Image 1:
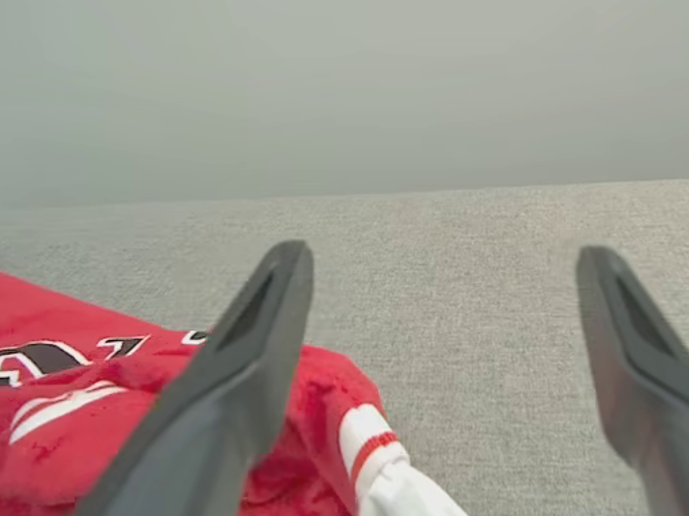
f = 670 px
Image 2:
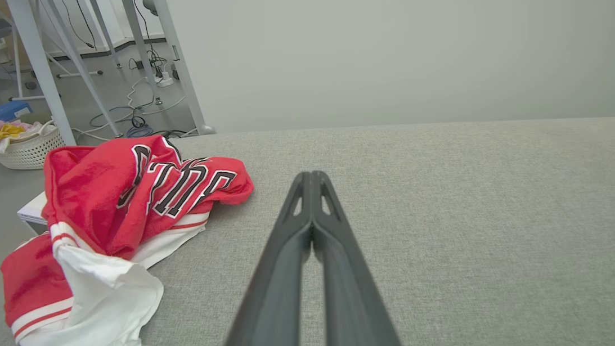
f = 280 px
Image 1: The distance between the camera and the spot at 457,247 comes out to 37cm.
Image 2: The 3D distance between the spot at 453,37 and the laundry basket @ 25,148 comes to 146cm.
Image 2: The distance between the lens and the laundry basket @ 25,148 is 98cm.
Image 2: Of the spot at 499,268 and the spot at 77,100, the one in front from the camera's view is the spot at 499,268.
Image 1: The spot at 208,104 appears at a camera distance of 69cm.
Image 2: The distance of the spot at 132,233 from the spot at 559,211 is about 41cm.
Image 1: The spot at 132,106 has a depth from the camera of 72cm.
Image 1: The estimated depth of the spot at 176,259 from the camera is 40cm.
